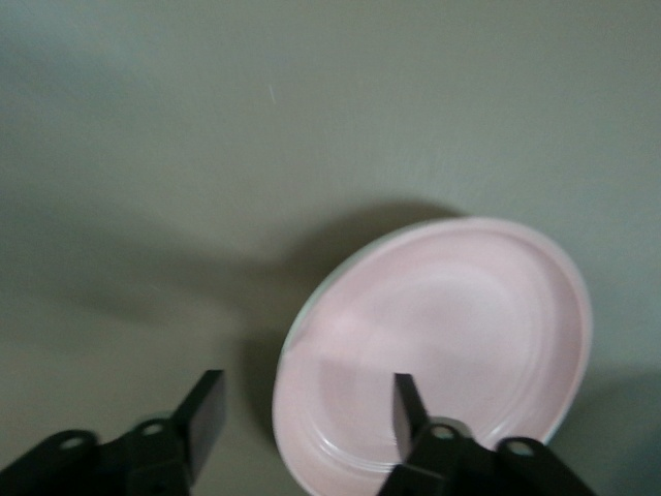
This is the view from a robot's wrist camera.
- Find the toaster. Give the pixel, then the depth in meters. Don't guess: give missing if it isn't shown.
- missing
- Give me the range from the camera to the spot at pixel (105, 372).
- 0.220 m
